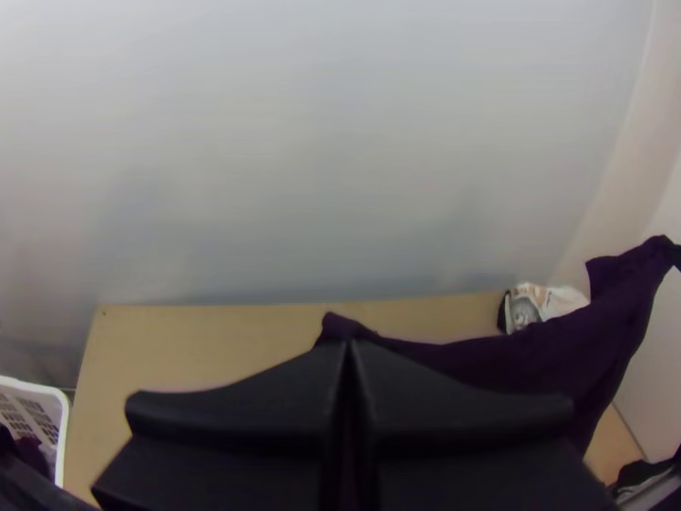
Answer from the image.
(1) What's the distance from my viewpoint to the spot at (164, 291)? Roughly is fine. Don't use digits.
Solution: sixty-one centimetres
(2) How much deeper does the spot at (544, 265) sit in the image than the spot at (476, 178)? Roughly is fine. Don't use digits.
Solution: thirty-two centimetres
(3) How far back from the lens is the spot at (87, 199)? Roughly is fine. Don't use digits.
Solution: forty-five centimetres
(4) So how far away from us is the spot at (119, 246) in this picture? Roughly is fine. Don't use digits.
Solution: fifty-two centimetres
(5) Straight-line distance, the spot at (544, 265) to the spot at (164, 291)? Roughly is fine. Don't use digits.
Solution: one hundred seventeen centimetres
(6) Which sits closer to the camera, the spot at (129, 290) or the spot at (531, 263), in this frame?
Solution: the spot at (129, 290)
